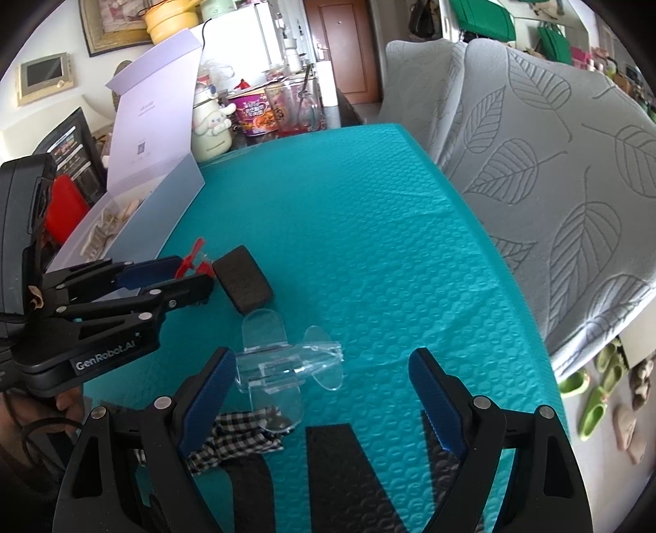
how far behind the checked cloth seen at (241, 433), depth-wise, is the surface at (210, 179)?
Around 23.0 cm.
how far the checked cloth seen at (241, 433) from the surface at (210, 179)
Around 34.4 cm.
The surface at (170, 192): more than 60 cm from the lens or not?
No.
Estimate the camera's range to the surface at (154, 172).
Around 30.6 cm.
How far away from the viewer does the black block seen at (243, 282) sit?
Around 14.6 cm.
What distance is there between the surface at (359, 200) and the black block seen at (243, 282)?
Around 13.3 cm.
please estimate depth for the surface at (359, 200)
Around 22.2 cm.
